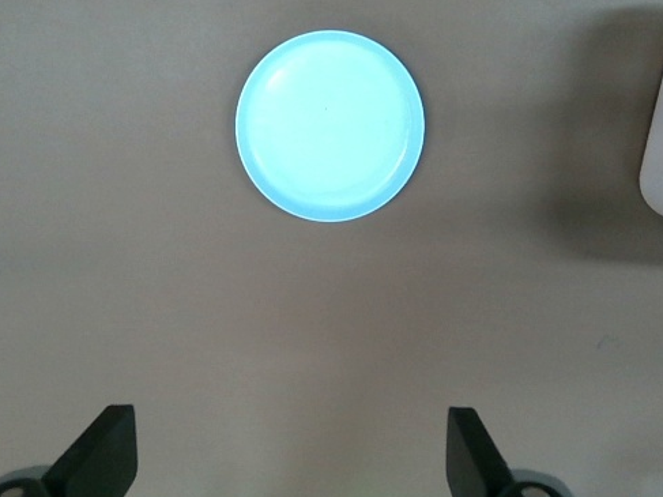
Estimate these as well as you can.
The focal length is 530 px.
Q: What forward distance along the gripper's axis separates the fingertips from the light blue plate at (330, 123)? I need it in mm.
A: approximately 380mm
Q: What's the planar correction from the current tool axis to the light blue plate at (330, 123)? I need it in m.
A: right 0.016m, up 0.144m
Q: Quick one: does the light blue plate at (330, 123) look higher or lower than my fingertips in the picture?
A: higher
